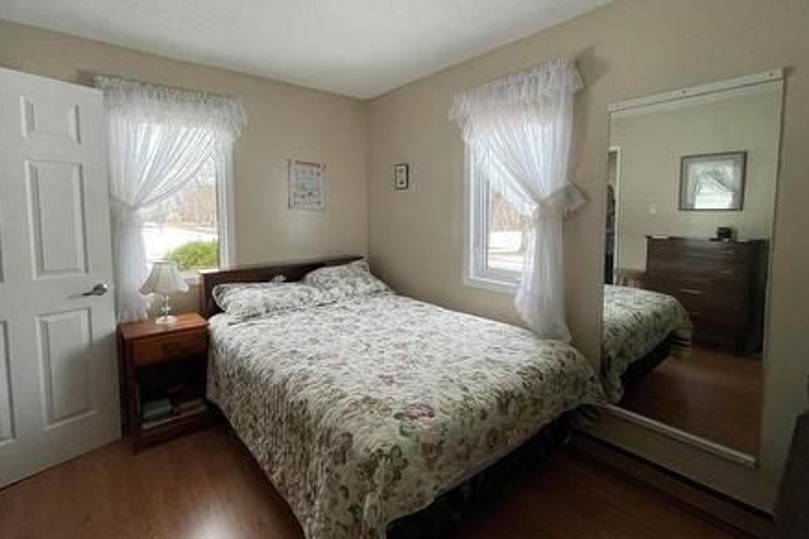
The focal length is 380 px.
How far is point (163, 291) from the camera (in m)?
2.250
